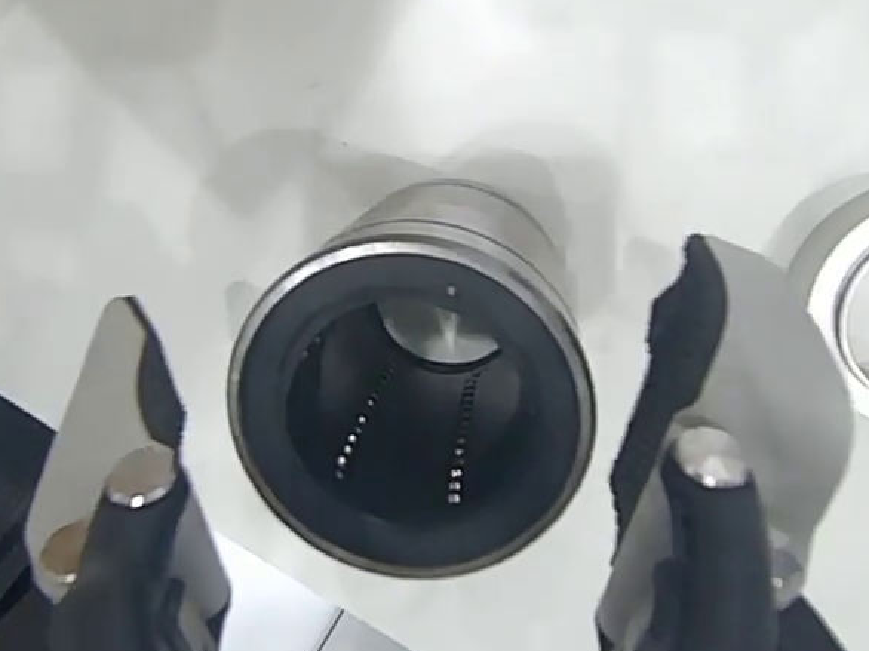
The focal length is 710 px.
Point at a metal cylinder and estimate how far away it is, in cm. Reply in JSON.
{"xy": [407, 384], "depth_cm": 14.4}
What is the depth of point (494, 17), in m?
0.15
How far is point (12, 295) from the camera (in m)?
0.18
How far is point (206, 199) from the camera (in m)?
0.17
